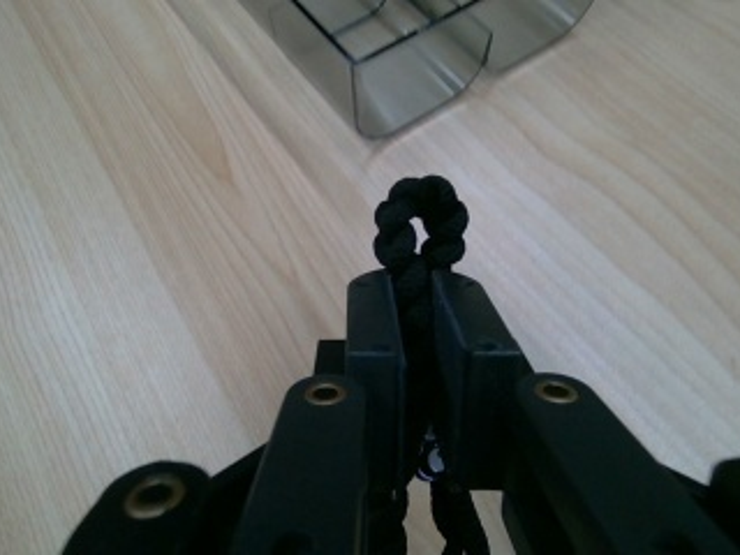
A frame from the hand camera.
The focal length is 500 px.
What's the camera's distance to the surface at (352, 119)? I need it in m. Digits only.
Answer:
0.206
How far apart, point to point, are the surface at (359, 243) and the surface at (146, 385)? I need it in m. Digits only.
Answer:
0.085
whats closer to the camera the surface at (146, 385) or the surface at (371, 121)
Answer:
surface at (146, 385)
